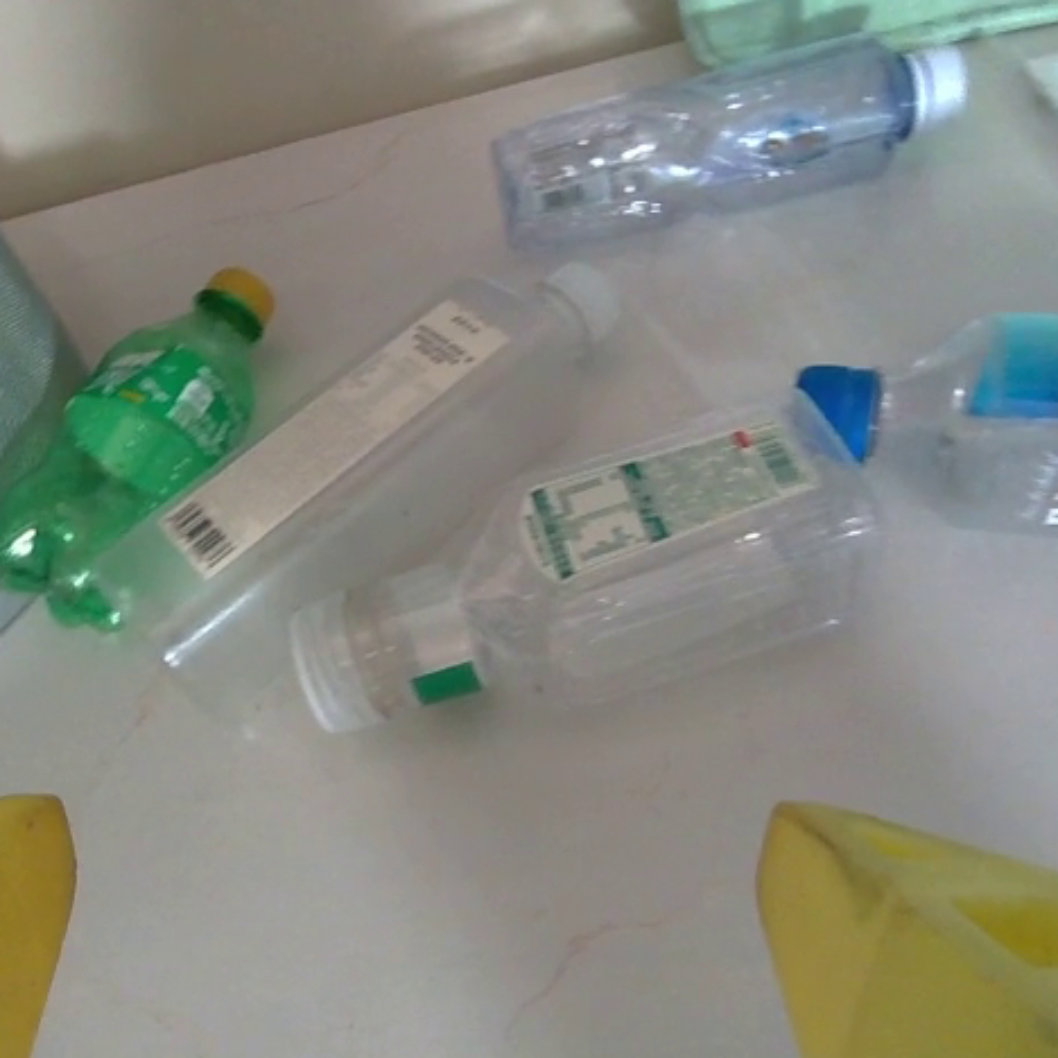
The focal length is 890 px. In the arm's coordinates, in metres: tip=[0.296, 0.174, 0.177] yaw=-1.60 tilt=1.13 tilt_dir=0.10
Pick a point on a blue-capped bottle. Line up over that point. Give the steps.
Blue-capped bottle: pixel (1022, 428)
Going straight down, the gripper lands at: (576, 1050)
Error right in the image ≈ 0.137 m
Error up in the image ≈ 0.135 m
Image right, in the arm's axes = (cos(yaw), sin(yaw)) = (cos(-1.60), sin(-1.60)) = (-0.029, -1.000)
Image up, in the arm's axes = (-sin(yaw), cos(yaw)) = (1.000, -0.029)
Move = error right × image right + error up × image up = 0.137 × (-0.029, -1.000) + 0.135 × (1.000, -0.029) = (0.131, -0.141) m
Target = tip + move = (0.296, 0.174) + (0.131, -0.141) = (0.427, 0.033) m
Length of the move = √(0.131² + (-0.141)²) = 0.192 m
Already lined up (within 0.02 m)? 0.192 ≥ 0.02, so no
